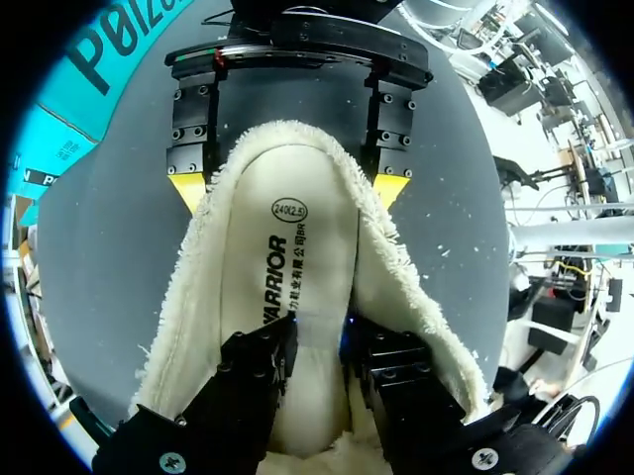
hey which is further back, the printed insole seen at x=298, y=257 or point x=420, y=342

printed insole seen at x=298, y=257

